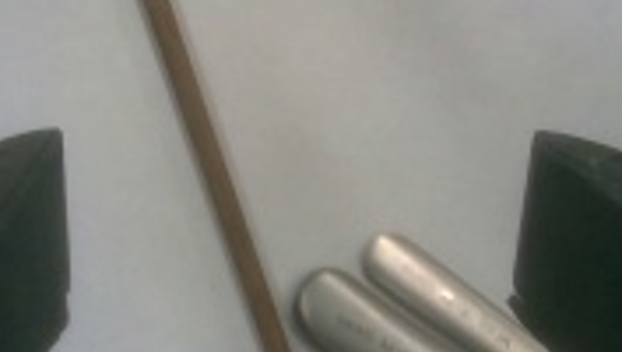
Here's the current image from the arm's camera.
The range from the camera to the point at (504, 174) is 20 centimeters.
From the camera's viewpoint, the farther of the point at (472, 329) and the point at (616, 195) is the point at (472, 329).
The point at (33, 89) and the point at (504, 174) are 12 centimeters apart.
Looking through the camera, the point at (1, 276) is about 7 centimeters away.
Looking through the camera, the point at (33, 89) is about 19 centimeters away.
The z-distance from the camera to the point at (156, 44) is 20 centimeters.
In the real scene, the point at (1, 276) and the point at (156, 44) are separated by 13 centimeters, point to point.
